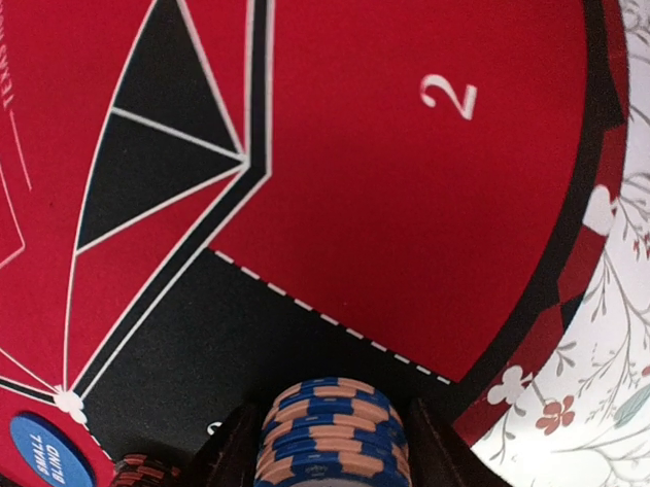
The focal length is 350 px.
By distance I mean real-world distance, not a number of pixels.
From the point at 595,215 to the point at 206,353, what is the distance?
0.12 meters

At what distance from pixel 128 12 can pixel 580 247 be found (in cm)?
14.4

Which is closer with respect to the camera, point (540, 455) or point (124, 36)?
point (124, 36)

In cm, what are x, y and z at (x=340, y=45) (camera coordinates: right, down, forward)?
(0.4, -4.7, 7.4)

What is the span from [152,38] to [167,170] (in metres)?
0.04

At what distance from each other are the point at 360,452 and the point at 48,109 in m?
0.12

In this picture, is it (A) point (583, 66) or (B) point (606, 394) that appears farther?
(B) point (606, 394)

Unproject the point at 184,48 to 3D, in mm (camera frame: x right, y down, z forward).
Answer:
(-35, -49, 74)

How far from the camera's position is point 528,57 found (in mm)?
73

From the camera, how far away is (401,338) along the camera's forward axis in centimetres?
8.9

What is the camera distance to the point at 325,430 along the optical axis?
0.232 feet

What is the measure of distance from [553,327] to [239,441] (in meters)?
0.09

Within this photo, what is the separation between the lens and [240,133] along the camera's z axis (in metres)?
0.08

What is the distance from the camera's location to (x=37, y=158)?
0.261ft

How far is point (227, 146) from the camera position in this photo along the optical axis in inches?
3.12

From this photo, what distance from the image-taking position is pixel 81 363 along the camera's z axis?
0.305 feet

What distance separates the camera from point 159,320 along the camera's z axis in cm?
8.9

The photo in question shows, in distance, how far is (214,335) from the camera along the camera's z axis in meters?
0.09

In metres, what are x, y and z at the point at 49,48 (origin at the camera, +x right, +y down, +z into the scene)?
(-0.084, -0.059, 0.073)

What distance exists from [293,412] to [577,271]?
0.289 ft
